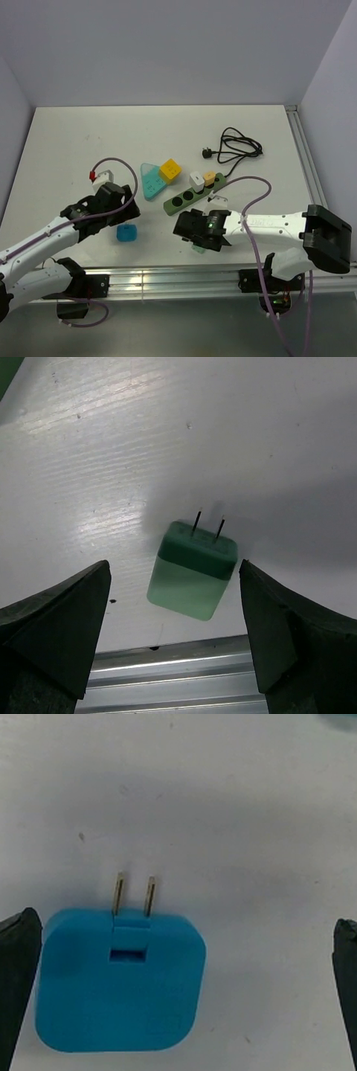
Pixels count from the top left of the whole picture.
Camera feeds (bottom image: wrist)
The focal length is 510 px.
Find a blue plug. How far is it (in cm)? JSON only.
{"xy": [121, 981], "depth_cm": 19.8}
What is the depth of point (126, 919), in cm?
19.6
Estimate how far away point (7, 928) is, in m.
0.129
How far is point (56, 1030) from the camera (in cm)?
19.5
